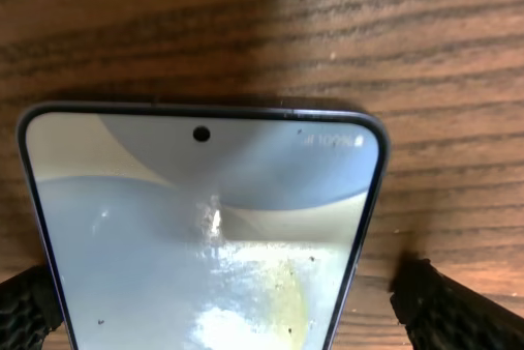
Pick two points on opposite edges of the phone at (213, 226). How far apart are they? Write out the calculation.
Real span ≈ 8.1 cm
Edges: (39, 226), (366, 226)
Span in pixels = 366 - 39 = 327 px
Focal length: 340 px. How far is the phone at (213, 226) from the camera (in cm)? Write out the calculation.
Depth = focal length × real span / span in pixels = 340 × 8.1 / 327 = 8.4 cm
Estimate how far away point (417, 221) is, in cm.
8.7
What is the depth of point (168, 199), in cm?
7.8
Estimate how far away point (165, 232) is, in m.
0.08
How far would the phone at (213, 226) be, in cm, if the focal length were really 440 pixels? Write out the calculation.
Depth = focal length × real span / span in pixels = 440 × 8.1 / 327 = 10.9 cm
